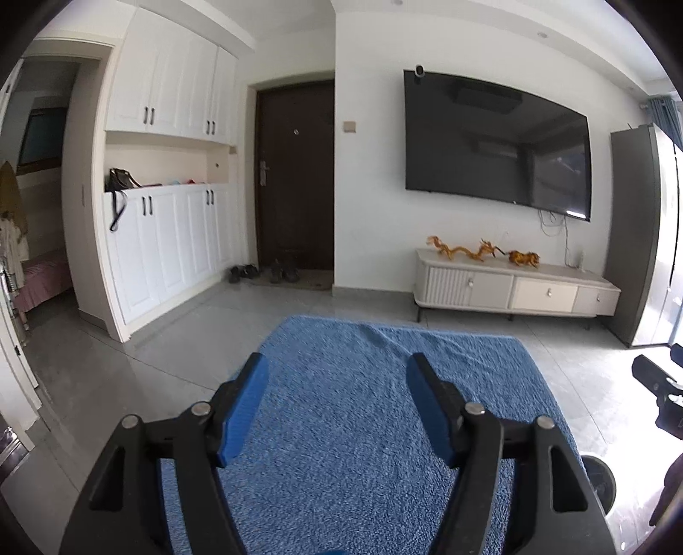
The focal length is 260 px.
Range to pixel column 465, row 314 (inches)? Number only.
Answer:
66.3
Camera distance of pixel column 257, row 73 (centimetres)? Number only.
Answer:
181.7
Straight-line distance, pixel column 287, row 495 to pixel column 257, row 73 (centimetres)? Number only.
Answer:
289.8
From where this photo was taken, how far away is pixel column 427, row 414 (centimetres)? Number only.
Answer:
8.9
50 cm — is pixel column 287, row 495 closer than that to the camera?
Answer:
yes
